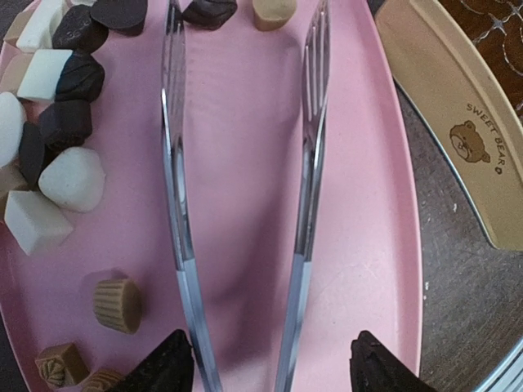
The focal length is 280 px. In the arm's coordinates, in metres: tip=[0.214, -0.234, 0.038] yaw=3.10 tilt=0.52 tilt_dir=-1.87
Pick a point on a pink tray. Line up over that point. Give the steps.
Pink tray: pixel (243, 90)
Spot straight below the gripper: (262, 321)
Gap right in the image ≈ -0.010 m
Gap up in the image ≈ 0.109 m
Image right, in the arm's axes = (cos(yaw), sin(yaw)) = (cos(3.10), sin(3.10)) = (-0.999, 0.042)
Image up, in the arm's axes = (-sin(yaw), cos(yaw)) = (-0.042, -0.999)
Move = gap right × image right + gap up × image up = -0.010 × (-0.999, 0.042) + 0.109 × (-0.042, -0.999) = (0.005, -0.109) m
New position = tip + move = (0.214, -0.234) + (0.005, -0.109) = (0.219, -0.343) m
Length of the move = √(0.005² + (-0.109)²) = 0.109 m
Lined up already (within 0.02 m)? 0.109 ≥ 0.02, so no
